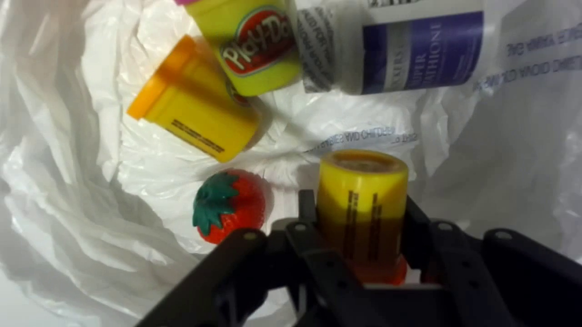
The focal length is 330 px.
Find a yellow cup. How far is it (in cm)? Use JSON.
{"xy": [188, 100], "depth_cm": 16.2}
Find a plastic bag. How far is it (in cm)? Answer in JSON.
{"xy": [100, 190], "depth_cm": 22.6}
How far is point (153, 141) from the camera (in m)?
0.218
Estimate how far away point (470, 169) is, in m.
0.188
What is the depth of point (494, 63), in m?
0.169
